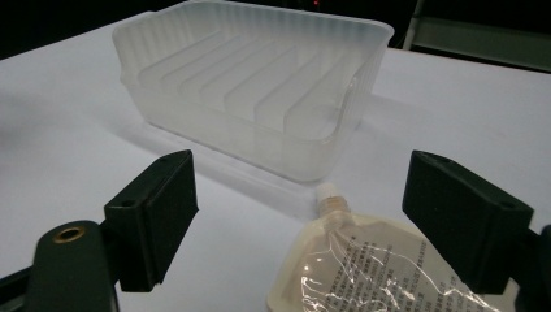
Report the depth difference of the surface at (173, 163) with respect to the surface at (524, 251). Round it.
approximately 2 cm
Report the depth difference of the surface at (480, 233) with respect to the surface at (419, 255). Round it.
approximately -10 cm
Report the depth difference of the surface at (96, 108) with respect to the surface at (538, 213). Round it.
approximately 12 cm
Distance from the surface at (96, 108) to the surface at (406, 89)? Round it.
approximately 37 cm
